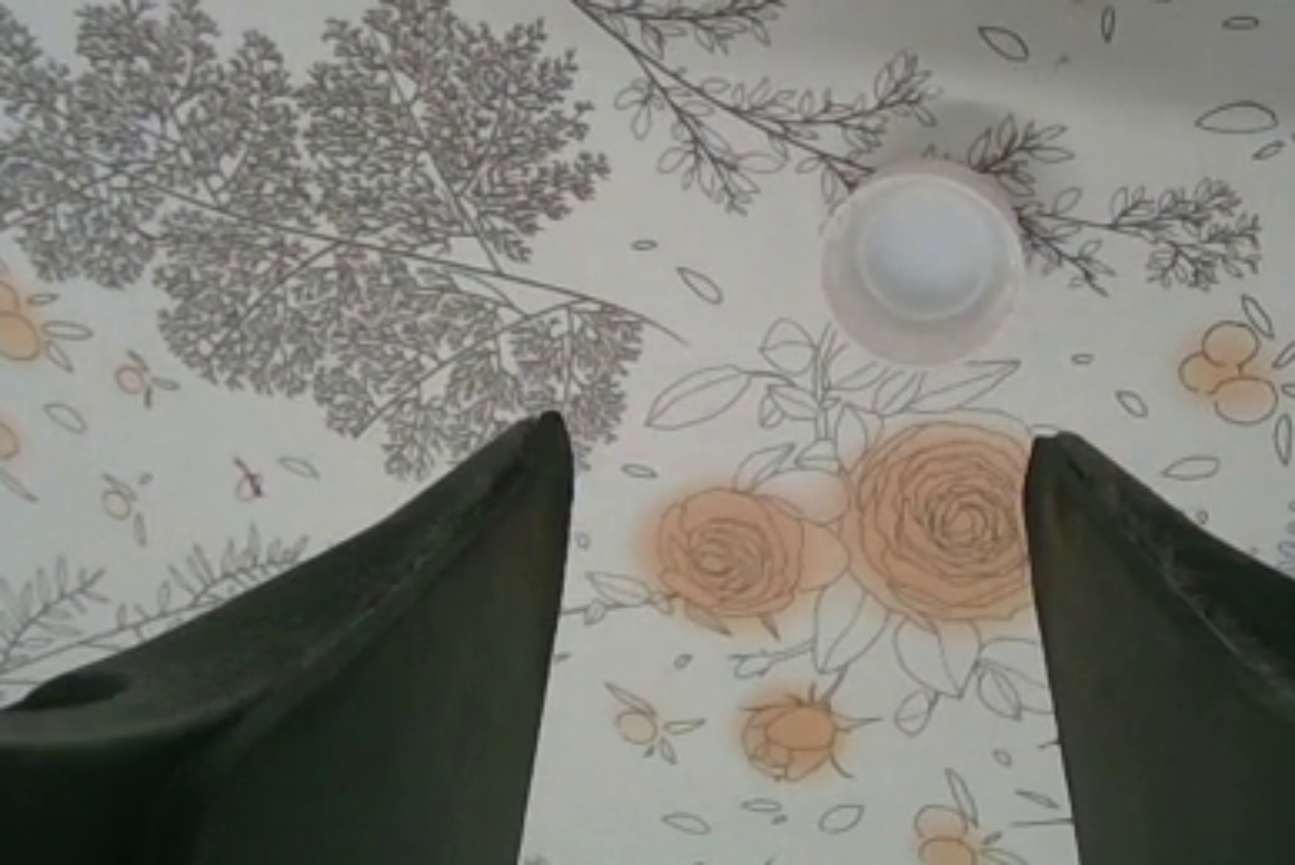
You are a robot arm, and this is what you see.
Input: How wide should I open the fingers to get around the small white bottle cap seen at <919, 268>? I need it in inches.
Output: 1.2
